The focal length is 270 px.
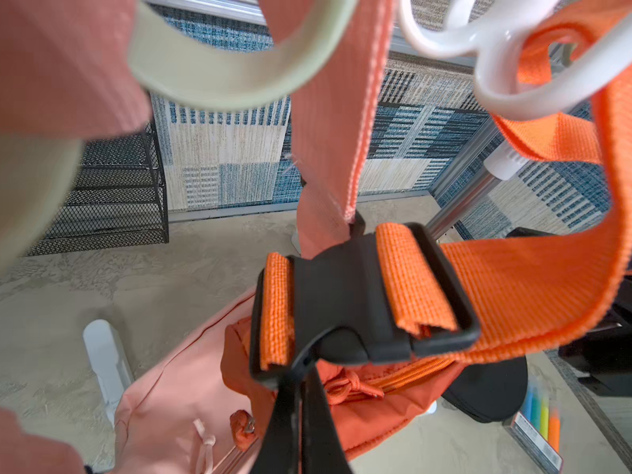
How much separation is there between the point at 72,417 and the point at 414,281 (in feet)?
1.584

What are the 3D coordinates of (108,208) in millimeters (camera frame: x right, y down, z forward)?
(-349, -45, 427)

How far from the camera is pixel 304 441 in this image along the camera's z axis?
6.3 centimetres

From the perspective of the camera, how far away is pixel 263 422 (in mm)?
156

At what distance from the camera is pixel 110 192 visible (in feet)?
1.377

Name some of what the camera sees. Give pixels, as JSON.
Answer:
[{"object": "black buckle", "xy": [348, 303]}]

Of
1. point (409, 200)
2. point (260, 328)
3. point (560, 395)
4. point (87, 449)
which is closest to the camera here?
point (260, 328)

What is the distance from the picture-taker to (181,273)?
0.482 metres

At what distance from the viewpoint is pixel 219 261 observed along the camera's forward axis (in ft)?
1.697

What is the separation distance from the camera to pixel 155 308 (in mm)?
437

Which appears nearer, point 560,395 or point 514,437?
point 514,437

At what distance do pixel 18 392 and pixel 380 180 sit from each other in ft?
2.597

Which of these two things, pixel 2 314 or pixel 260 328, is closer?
pixel 260 328

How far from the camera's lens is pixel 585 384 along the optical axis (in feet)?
0.667

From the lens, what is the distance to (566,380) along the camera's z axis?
620 mm

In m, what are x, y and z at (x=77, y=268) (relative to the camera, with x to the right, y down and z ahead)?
(-0.407, 0.050, 0.434)

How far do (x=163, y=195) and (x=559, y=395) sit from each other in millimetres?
884

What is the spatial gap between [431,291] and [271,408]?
122mm
